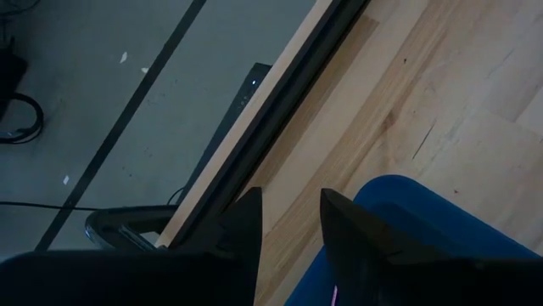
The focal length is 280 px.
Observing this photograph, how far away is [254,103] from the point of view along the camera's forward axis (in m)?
0.226

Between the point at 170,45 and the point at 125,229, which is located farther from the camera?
the point at 170,45

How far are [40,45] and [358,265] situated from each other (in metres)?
2.234

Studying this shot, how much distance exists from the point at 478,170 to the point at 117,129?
1512 mm

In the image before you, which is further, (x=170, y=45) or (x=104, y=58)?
(x=104, y=58)

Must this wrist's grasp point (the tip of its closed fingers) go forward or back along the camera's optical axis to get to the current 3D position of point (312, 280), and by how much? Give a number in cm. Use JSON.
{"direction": "forward", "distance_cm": 3.4}

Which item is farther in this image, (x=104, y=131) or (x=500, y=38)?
(x=104, y=131)

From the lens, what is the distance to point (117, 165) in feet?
4.394

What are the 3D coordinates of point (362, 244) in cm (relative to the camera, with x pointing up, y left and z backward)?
(-2.3, -2.3, -7.1)

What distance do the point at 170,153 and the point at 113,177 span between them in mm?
340

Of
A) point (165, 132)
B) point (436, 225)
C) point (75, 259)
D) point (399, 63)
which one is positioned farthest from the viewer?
point (165, 132)

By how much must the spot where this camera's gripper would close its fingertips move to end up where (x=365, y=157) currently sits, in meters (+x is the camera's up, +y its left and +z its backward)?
(0.017, -0.059, -0.096)

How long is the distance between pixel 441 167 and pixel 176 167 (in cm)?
118.4

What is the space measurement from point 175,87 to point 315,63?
48.23 inches

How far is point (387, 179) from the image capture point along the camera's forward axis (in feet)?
0.453

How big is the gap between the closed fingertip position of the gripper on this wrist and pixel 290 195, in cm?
10.9

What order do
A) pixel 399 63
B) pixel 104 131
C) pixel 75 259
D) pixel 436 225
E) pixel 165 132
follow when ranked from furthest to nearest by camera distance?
1. pixel 104 131
2. pixel 165 132
3. pixel 399 63
4. pixel 436 225
5. pixel 75 259

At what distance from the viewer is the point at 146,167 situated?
1.285 metres

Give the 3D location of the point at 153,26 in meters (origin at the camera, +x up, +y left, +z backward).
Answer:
(0.663, 0.616, -1.407)

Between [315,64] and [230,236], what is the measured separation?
18.1 cm

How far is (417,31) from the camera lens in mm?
208

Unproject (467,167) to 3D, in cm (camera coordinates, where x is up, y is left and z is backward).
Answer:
(-0.8, -13.2, -18.5)

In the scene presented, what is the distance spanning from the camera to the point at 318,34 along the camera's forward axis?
21.2cm

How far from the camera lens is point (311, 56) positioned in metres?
0.213

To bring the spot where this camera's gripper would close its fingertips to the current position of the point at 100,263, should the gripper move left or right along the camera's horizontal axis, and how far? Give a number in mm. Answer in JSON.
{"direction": "left", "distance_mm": 32}

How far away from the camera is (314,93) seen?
8.84 inches

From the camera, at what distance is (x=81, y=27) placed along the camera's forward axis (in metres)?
1.564
